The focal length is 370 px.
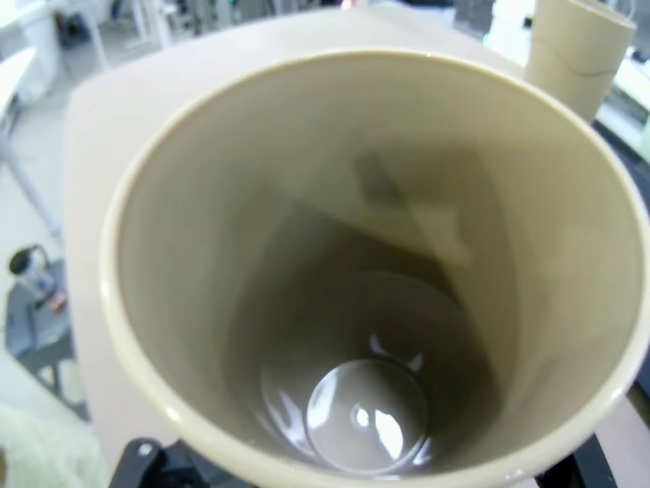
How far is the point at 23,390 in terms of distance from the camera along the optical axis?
0.913 metres

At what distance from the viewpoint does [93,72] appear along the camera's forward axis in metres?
2.541

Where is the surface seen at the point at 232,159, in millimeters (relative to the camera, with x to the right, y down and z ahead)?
(-25, -25, 97)

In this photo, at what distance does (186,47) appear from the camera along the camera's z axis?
1.557ft

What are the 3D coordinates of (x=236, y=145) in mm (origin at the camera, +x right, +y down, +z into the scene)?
(-24, -28, 96)

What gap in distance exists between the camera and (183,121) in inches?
3.25

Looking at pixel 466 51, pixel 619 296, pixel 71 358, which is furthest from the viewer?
pixel 71 358

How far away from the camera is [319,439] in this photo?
15.9 cm

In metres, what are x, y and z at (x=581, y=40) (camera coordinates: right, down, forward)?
(0.180, -0.146, 0.184)

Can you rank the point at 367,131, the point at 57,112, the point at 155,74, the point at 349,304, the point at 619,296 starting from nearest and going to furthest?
the point at 619,296 → the point at 367,131 → the point at 349,304 → the point at 155,74 → the point at 57,112

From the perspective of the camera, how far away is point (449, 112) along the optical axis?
101 millimetres

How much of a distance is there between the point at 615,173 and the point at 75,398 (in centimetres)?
127.3

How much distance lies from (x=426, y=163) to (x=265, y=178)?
0.051 meters

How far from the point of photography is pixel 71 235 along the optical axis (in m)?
0.250

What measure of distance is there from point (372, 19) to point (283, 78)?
0.561 metres

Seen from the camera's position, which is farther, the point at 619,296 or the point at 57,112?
the point at 57,112

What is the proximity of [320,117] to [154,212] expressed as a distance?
0.055 meters

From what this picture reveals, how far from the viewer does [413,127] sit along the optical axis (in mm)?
108

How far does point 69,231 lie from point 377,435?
270 mm

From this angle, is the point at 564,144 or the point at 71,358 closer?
the point at 564,144

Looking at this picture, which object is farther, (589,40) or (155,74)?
(155,74)

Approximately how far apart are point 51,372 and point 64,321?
0.308m

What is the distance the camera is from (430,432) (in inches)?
6.04
